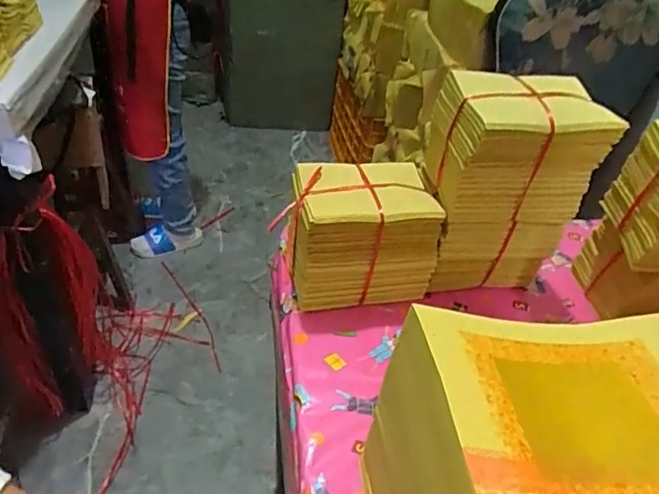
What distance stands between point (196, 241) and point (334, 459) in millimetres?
1430

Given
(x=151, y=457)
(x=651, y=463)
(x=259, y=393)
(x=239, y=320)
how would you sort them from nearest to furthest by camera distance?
1. (x=651, y=463)
2. (x=151, y=457)
3. (x=259, y=393)
4. (x=239, y=320)

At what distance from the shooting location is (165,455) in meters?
1.26

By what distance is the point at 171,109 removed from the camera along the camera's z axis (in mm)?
1536

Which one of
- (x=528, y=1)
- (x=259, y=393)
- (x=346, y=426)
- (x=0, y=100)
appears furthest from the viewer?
(x=259, y=393)

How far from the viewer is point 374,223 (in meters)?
0.58

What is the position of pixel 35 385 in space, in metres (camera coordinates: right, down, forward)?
(-0.664, 0.313, 1.188)

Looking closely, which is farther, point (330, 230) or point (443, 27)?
point (443, 27)

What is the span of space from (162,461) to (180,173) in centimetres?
85.8

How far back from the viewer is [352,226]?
1.897ft

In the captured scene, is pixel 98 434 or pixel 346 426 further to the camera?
pixel 98 434

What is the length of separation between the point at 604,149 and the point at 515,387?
33.7 centimetres

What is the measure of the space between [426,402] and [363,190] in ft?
1.08

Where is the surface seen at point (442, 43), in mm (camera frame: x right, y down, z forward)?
(290, -523, 1349)

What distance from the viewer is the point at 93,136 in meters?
1.33

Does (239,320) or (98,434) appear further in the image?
(239,320)

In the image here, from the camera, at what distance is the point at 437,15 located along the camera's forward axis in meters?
1.38

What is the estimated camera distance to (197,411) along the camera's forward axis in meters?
1.36

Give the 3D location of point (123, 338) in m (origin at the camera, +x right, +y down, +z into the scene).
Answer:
(-0.573, 0.254, 1.467)

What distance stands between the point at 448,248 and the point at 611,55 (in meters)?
0.90

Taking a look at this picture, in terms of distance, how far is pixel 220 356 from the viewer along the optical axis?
1.51 metres

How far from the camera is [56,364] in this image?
1197mm

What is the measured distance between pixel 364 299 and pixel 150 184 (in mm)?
1297
